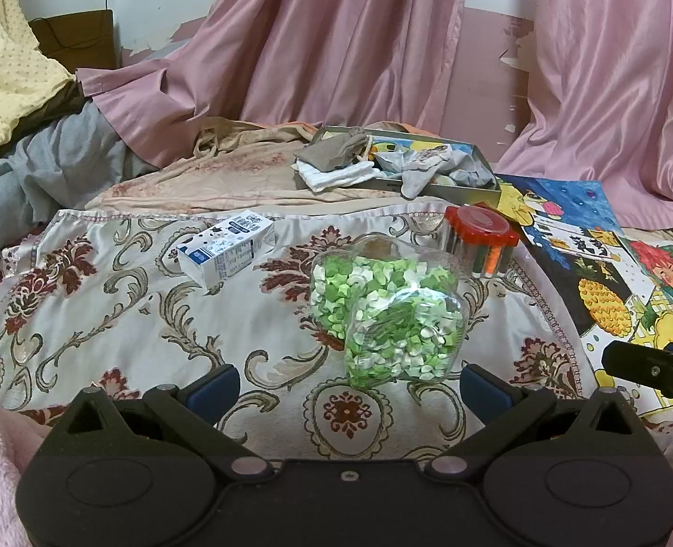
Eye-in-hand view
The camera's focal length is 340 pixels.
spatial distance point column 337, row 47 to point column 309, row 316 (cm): 72.2
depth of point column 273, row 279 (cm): 37.3
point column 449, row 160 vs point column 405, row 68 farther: point column 405, row 68
